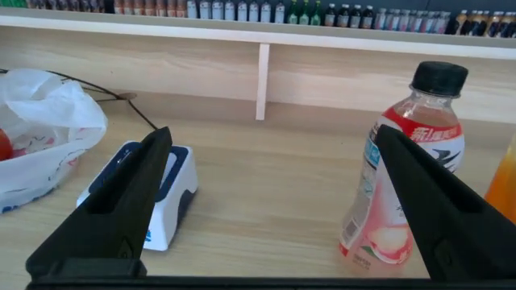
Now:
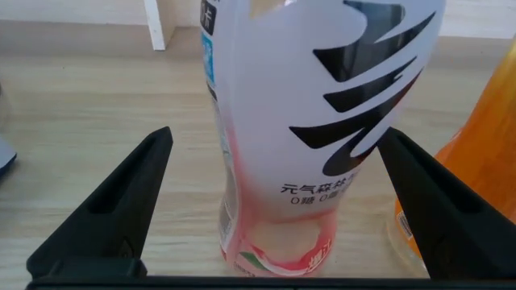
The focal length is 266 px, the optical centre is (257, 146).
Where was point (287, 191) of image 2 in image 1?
[399, 209]
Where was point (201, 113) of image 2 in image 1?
[300, 169]
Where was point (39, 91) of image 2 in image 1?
[190, 145]
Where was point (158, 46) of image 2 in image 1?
[259, 117]
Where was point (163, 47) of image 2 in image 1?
[263, 118]
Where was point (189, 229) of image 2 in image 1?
[307, 242]
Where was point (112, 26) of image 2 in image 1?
[222, 100]
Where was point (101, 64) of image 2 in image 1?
[223, 128]
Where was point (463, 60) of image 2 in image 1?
[501, 143]
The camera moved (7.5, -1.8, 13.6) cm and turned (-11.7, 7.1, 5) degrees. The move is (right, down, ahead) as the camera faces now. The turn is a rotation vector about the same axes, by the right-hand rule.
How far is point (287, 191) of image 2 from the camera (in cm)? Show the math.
In image 1: (399, 209)
Lens distortion: small
With the camera's turn undone = (399, 209) rotated by (11.7, -7.1, -5) degrees = (359, 141)
Shift in x = 359 - 287 = 72 px
Pixels from centre = 359 - 257 = 102 px
Depth = (focal length * move right - pixels from centre * move ahead) / shift = (266 * 7.5 - 102 * 13.6) / 72 = (1995 - 1387.2) / 72 = 607.8 / 72 = 8.4 cm
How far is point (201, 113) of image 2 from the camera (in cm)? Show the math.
In image 1: (300, 169)
Lens distortion: small
With the camera's turn undone = (300, 169) rotated by (11.7, -7.1, -5) degrees = (266, 112)
Shift in x = 266 - 201 = 65 px
Pixels from centre = 266 - 257 = 9 px
Depth = (focal length * move right - pixels from centre * move ahead) / shift = (266 * 7.5 - 9 * 13.6) / 65 = (1995 - 122.4) / 65 = 1872.6 / 65 = 28.8 cm
